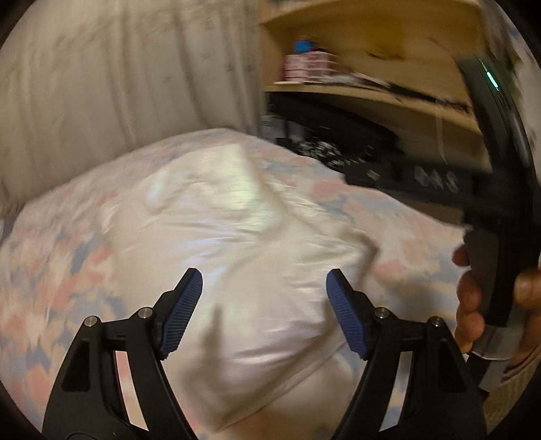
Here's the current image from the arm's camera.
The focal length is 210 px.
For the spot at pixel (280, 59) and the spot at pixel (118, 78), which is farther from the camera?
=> the spot at pixel (280, 59)
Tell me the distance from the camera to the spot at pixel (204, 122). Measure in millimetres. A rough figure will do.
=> 1432 millimeters
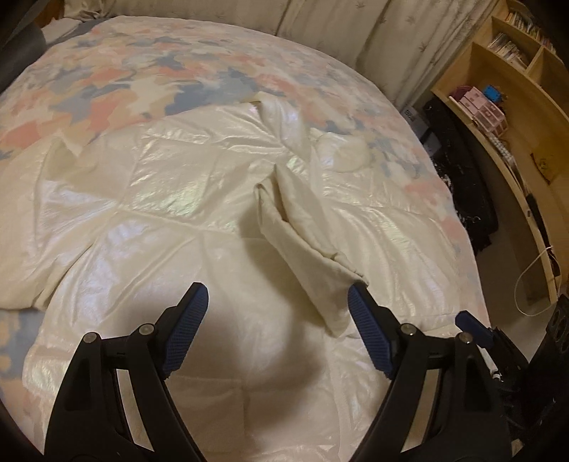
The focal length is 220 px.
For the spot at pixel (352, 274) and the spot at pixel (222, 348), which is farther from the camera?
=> the spot at pixel (222, 348)
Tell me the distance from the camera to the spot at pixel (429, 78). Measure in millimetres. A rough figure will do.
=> 963 millimeters
